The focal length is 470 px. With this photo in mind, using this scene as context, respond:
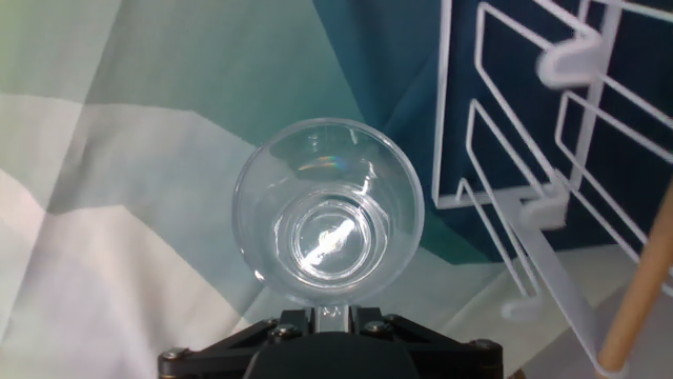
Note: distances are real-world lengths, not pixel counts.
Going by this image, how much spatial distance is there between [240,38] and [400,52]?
105mm

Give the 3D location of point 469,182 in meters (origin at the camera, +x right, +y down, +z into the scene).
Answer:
(0.105, -0.002, 0.386)

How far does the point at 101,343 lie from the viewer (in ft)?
1.374

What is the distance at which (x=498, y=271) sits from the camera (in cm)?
44.7

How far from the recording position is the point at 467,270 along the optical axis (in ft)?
1.448

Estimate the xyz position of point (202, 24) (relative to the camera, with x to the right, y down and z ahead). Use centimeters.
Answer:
(-8.4, -9.8, 29.2)

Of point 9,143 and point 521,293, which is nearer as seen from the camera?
point 9,143

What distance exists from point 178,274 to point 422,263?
0.691ft

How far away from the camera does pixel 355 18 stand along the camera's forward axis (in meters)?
0.303

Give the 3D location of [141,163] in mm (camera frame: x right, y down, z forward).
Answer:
(-139, -15, 335)

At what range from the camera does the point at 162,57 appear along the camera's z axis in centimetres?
29.9

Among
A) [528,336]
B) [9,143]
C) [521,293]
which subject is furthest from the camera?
[528,336]

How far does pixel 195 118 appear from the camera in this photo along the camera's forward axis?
0.324m

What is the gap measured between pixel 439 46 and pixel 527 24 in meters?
0.060

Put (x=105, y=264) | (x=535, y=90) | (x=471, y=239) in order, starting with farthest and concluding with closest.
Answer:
(x=471, y=239), (x=105, y=264), (x=535, y=90)

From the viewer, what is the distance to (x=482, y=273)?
1.462 feet

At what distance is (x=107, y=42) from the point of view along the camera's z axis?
11.39 inches

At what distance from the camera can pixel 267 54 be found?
30.7 cm

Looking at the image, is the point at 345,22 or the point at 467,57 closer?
the point at 345,22

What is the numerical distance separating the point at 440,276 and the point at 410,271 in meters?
0.031

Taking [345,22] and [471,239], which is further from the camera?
[471,239]

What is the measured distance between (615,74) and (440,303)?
0.248 metres

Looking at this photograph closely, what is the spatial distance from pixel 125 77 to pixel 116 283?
0.177m
